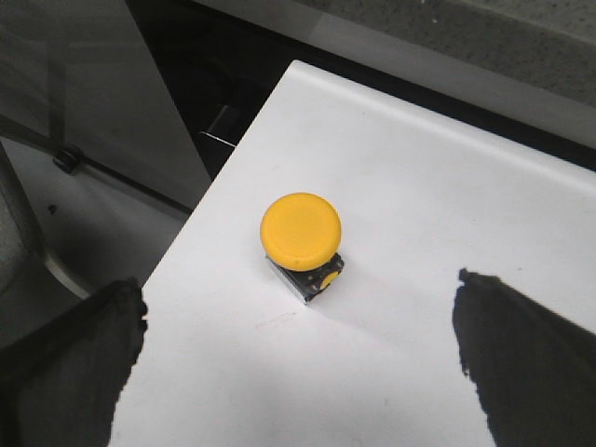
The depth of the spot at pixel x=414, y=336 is 25.9 cm.
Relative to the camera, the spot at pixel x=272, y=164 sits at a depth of 31.0 cm.
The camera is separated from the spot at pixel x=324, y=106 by 32.8 cm.
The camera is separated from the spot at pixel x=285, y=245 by 20.7 cm.
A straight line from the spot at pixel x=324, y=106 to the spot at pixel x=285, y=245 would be 15.2 cm long.
